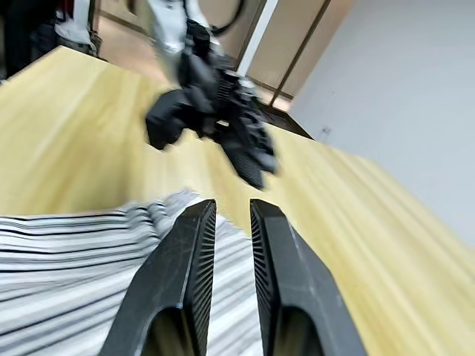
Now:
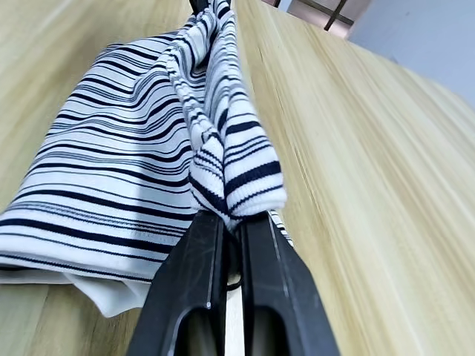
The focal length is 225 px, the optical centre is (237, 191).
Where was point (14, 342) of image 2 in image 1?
out of view
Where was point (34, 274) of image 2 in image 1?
out of view
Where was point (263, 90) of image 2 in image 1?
[221, 192]
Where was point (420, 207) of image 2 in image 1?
[349, 281]
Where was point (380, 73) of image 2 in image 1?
[312, 156]
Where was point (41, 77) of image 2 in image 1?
[37, 216]
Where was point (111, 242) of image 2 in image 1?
out of view
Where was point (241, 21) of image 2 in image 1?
hidden
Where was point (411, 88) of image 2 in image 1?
[338, 166]
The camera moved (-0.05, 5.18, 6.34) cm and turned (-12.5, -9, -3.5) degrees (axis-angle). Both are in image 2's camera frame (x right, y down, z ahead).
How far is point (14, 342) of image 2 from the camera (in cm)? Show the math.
Same point in image 1: out of view, so can't triangulate
Depth: about 8.7 cm
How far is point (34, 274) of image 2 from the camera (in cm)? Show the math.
Same point in image 1: out of view, so can't triangulate
Depth: about 10.1 cm
